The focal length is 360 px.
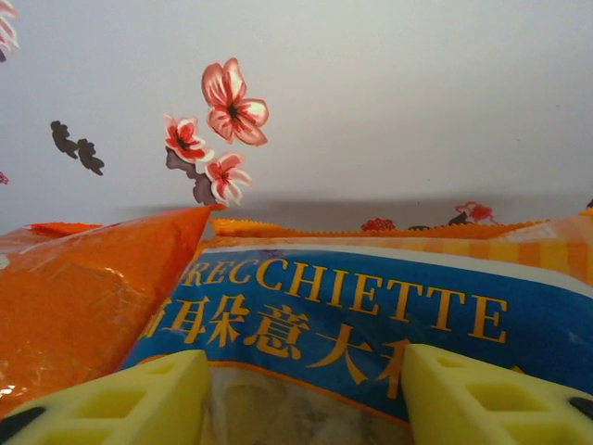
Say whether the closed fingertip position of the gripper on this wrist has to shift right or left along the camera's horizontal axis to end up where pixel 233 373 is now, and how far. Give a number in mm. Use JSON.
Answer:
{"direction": "left", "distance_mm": 21}

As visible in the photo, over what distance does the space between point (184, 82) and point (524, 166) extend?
0.258m

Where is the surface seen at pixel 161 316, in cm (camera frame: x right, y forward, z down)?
(-5.2, 13.5, 3.5)

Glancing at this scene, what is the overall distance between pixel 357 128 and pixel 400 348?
19.1cm

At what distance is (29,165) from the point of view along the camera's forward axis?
16.54 inches

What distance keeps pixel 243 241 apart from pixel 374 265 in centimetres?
7.3

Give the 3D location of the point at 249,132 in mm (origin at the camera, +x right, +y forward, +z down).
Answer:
(-40, 294, -74)

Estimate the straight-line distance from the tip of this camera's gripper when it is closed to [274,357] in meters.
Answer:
0.015

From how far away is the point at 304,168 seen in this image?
29.7 cm

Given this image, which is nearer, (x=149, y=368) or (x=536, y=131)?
(x=149, y=368)

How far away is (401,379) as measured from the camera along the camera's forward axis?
9.6cm

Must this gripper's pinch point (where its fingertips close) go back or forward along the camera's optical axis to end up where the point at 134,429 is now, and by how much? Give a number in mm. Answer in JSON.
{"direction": "back", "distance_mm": 35}

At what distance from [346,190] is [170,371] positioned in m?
0.235

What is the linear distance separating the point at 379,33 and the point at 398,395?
0.206 metres

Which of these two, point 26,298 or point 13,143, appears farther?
point 13,143

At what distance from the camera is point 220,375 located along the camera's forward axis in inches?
4.16

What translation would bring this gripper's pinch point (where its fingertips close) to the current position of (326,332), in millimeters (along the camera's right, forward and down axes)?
(7, 16, -3)

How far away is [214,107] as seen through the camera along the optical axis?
29.2cm

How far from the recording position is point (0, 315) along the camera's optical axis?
147 mm

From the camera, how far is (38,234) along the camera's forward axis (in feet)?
0.823

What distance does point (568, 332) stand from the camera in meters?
0.094

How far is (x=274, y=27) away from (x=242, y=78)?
0.149ft

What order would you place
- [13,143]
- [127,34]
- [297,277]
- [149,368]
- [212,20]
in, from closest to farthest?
[149,368], [297,277], [212,20], [127,34], [13,143]

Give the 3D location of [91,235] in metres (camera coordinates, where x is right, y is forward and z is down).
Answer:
(-0.106, 0.183, 0.007)

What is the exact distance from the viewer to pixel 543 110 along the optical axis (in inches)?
8.43

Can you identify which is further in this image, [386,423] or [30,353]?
[30,353]

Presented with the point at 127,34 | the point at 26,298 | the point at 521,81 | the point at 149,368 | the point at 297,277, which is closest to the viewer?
the point at 149,368
